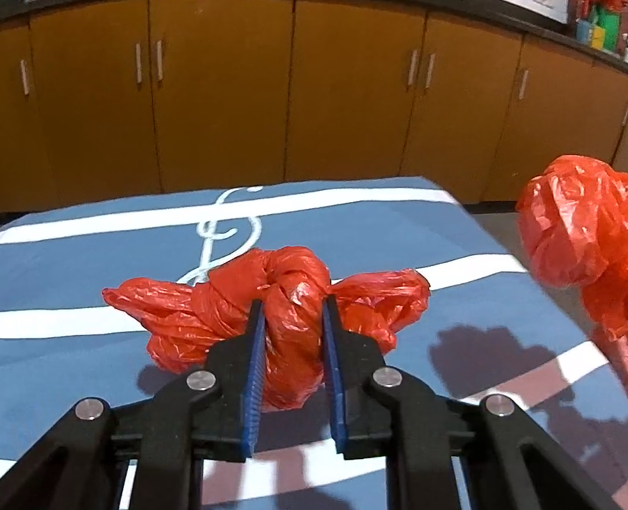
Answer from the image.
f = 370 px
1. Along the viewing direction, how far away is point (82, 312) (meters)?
~0.247 meters
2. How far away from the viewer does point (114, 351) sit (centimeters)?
~22.7 centimeters
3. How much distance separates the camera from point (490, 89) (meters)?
~1.006 meters
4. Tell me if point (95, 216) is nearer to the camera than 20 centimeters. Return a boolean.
False
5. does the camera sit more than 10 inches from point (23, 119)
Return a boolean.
True
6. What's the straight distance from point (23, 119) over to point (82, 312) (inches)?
~38.8 inches
